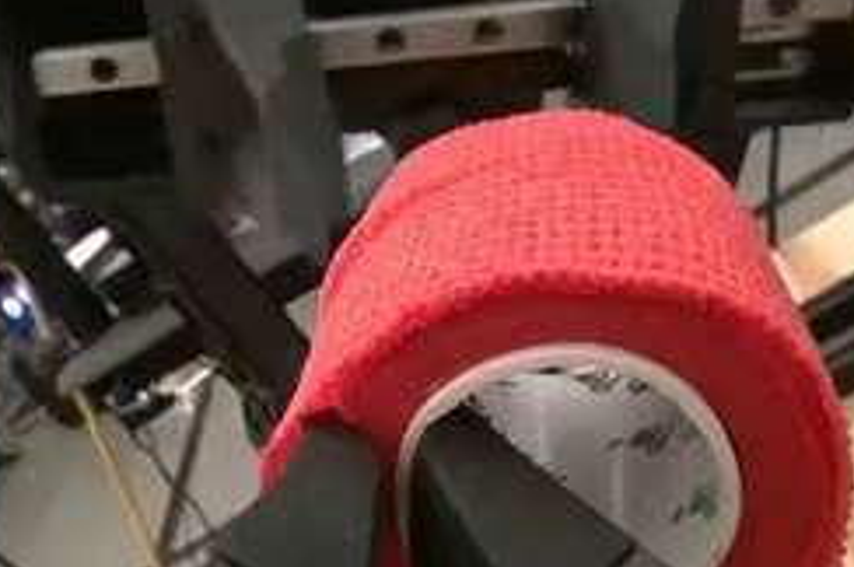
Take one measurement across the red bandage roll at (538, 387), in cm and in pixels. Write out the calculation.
Real span ~ 4.6 cm
Opposite edges: (289, 410), (819, 363)
Span in the image = sqrt((819 - 289)**2 + (410 - 363)**2) = 532 px
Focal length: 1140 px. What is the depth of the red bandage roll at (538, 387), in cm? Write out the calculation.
Distance from the camera = focal length * real span / span in the image = 1140 * 4.6 / 532 = 9.9 cm
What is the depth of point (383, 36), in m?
0.23
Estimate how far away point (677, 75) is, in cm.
19.3
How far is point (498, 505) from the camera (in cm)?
8.1
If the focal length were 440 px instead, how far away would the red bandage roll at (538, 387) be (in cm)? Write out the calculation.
Distance from the camera = focal length * real span / span in the image = 440 * 4.6 / 532 = 3.8 cm
